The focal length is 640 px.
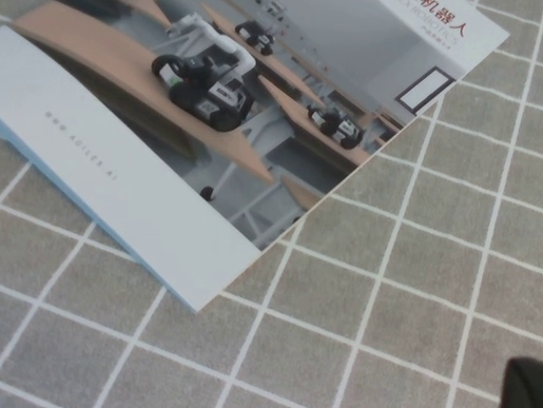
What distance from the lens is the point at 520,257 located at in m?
0.34

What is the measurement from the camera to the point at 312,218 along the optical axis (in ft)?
1.14

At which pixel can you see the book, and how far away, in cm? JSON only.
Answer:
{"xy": [224, 104], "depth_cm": 37.9}

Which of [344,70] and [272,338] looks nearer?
[272,338]

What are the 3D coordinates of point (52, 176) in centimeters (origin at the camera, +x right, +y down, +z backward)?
(-11.5, -1.4, -34.4)

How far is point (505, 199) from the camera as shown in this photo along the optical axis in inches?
14.33

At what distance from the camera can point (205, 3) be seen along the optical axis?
424mm

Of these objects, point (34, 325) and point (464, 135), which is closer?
point (34, 325)

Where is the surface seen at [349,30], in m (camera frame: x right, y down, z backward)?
(0.051, -0.114, -0.427)

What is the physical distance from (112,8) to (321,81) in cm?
13.9

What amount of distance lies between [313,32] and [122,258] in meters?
0.20

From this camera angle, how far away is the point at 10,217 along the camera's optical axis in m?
0.33

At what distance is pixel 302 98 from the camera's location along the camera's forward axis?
0.39 metres

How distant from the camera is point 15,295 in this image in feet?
1.01

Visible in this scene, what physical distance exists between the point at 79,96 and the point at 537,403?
1.076 feet

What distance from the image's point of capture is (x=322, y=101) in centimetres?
39.0

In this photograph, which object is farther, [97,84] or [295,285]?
[97,84]

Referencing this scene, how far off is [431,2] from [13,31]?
0.899 feet
